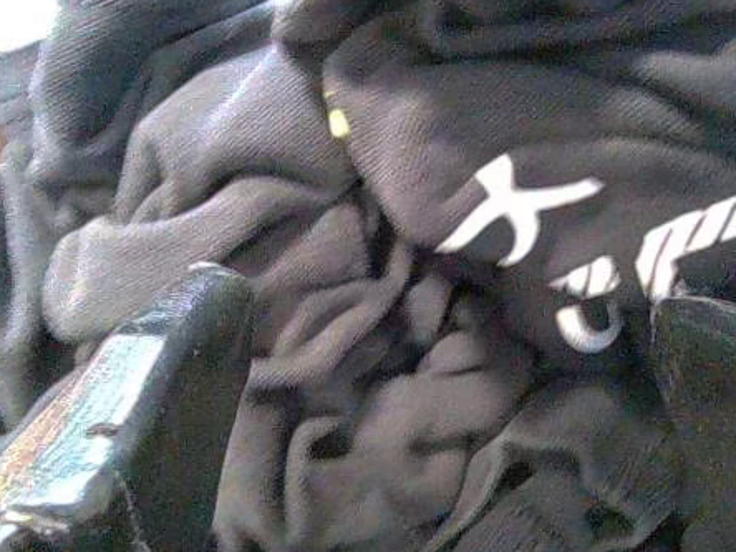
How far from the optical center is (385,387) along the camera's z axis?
0.143 m

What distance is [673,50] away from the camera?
0.108 meters

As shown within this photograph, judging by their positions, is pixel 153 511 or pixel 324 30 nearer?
pixel 153 511

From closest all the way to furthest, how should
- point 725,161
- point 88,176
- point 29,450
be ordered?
point 29,450, point 725,161, point 88,176

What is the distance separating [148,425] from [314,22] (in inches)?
3.33

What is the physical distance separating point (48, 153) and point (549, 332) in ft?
0.414

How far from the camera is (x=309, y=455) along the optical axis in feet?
0.449

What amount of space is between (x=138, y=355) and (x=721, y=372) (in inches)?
2.73

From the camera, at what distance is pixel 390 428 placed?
0.452 feet

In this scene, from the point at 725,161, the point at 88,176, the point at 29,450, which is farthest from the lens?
the point at 88,176

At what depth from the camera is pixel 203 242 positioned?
0.444 feet

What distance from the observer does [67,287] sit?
0.498 feet

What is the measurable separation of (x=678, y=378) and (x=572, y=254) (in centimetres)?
2.8

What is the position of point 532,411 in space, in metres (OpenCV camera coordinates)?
(0.033, 0.027, 0.134)

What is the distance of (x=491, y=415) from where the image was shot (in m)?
0.136

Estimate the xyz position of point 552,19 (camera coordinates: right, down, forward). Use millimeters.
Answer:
(31, -43, 110)

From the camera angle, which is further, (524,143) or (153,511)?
(524,143)

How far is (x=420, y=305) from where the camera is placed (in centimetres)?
14.2

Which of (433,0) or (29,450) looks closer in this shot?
(29,450)

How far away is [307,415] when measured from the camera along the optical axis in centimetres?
13.8

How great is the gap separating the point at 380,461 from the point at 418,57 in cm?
7.8

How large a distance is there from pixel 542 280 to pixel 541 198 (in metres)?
0.016

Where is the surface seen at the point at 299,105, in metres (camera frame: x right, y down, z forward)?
(-0.013, -0.033, 0.132)
